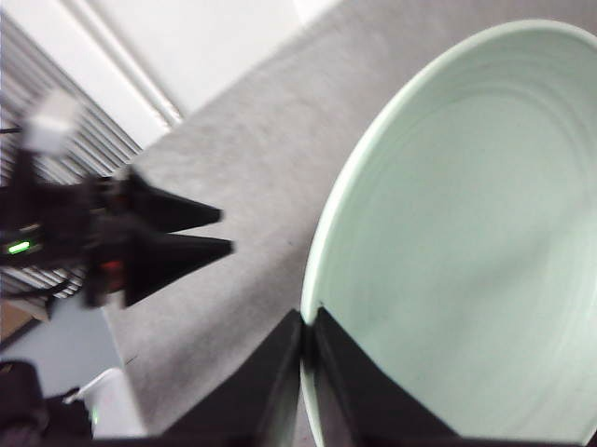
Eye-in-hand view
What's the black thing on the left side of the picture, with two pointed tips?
a robot gripper
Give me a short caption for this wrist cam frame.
Pale green plate near a robot gripper
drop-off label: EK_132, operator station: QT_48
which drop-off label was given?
EK_132
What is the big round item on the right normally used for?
It's normally used for serving or holding food.
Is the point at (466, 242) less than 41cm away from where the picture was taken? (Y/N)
Y
